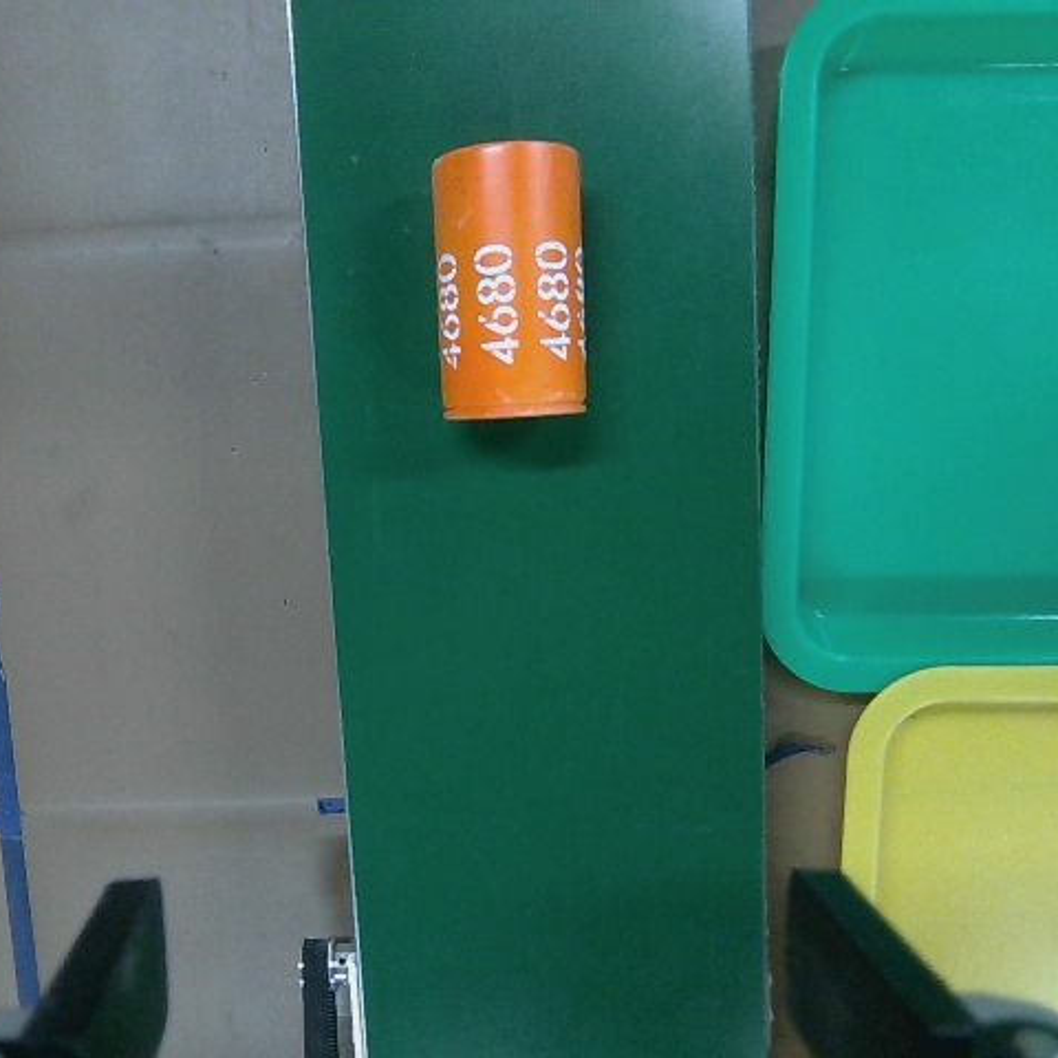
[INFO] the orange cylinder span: 3.1 inches
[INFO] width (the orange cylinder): 1.8 inches
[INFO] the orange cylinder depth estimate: 11.9 inches
